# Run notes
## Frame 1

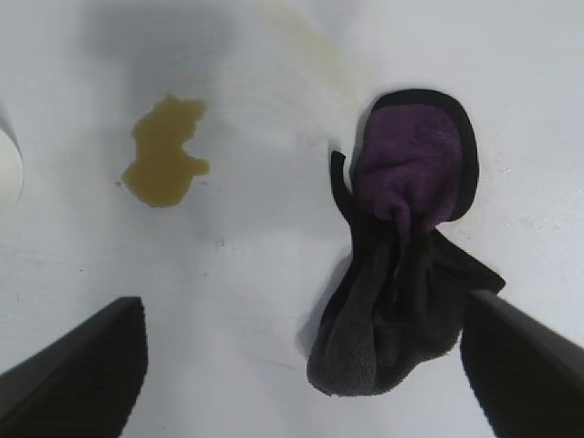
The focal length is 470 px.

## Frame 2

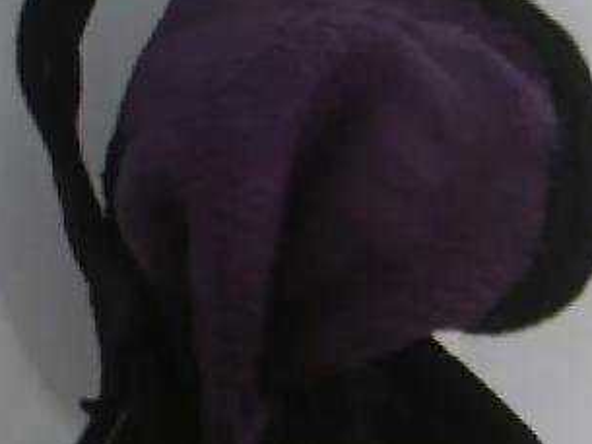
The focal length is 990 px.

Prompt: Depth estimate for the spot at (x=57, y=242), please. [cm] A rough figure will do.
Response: 23

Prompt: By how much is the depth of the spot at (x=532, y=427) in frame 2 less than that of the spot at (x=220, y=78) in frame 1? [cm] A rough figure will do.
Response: 8

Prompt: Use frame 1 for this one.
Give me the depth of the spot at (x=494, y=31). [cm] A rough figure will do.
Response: 25

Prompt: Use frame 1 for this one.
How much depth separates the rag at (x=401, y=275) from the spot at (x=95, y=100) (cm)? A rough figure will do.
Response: 6

